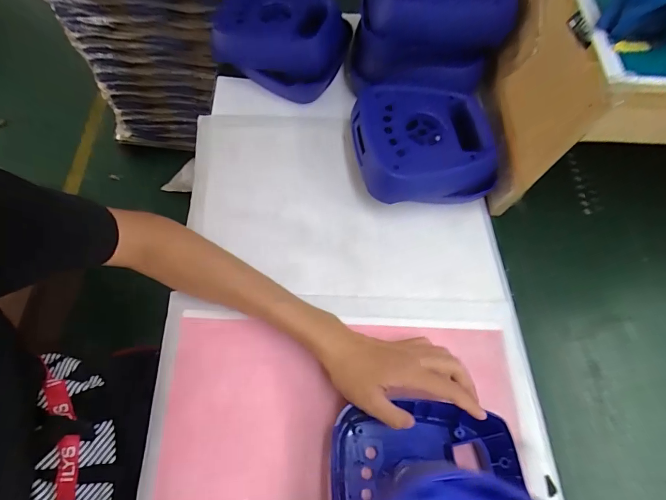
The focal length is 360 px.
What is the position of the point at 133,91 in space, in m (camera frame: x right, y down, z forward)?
(-0.612, -0.485, 1.078)

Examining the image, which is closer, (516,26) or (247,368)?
(247,368)

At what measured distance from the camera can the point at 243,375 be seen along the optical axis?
0.382 meters

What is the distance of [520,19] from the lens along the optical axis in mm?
498

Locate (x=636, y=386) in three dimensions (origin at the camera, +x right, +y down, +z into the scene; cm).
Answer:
(35.4, 16.1, 45.3)

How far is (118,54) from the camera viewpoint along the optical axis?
95.5 cm

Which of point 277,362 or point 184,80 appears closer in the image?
point 277,362

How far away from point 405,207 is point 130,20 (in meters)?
0.863

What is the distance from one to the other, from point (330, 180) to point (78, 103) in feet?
3.755

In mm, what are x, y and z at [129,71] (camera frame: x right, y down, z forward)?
(-584, -510, 1010)

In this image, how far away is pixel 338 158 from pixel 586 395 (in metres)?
0.414

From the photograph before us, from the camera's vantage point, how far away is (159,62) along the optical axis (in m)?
0.994

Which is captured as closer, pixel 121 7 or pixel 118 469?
pixel 118 469

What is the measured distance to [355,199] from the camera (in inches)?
18.39

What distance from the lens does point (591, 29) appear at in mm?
370

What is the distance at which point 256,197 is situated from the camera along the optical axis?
0.477m

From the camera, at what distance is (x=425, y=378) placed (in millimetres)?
338

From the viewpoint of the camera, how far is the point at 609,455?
1.366ft

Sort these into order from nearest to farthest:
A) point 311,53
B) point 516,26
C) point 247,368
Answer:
point 247,368
point 516,26
point 311,53

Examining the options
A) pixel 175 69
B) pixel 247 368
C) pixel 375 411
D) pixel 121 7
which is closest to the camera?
pixel 375 411

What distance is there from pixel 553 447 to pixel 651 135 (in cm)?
33.2

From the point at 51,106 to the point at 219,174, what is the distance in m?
1.154

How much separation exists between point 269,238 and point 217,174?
0.399ft
